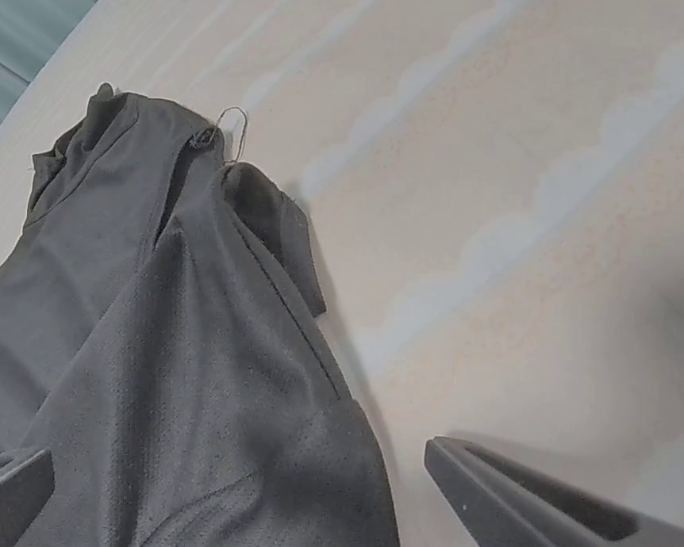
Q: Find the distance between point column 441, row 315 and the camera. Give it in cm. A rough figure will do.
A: About 12 cm
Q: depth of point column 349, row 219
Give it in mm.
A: About 154 mm
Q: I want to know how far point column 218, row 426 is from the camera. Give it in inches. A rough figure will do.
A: About 5 in
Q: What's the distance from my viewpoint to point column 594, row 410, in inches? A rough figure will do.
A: About 4 in
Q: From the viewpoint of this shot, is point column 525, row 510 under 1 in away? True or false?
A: False
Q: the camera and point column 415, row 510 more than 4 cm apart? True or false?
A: True
